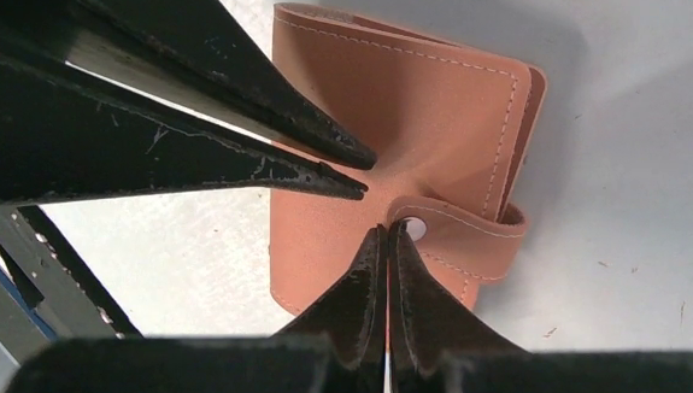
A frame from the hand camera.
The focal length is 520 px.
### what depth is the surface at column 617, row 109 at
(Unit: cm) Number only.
13.0

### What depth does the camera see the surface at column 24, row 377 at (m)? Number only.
0.034

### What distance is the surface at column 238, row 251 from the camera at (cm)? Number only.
22.3

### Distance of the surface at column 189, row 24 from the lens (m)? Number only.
0.087

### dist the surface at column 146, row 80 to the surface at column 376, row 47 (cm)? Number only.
5.9

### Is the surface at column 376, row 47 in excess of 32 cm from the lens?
No.

